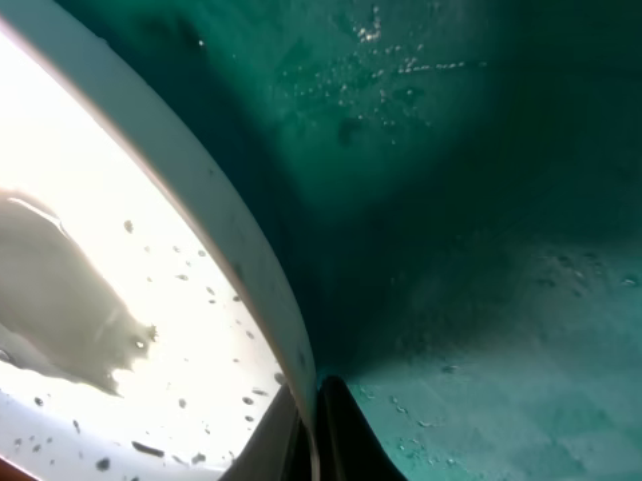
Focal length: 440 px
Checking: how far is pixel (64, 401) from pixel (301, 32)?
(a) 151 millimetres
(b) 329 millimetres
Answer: a
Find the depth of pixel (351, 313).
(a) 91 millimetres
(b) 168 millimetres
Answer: a
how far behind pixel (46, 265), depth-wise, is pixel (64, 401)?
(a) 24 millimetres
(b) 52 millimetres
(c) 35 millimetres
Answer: c
